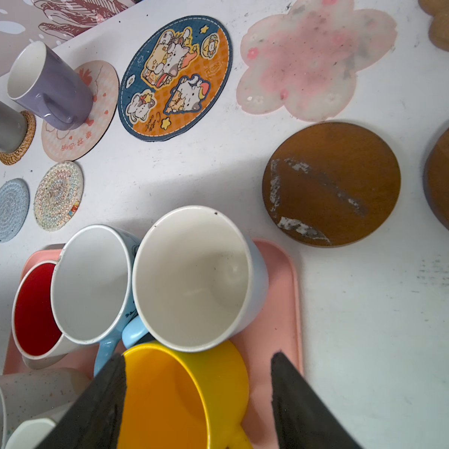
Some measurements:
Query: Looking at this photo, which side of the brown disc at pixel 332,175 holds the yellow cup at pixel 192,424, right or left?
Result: left
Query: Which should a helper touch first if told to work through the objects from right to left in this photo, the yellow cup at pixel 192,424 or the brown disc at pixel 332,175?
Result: the brown disc
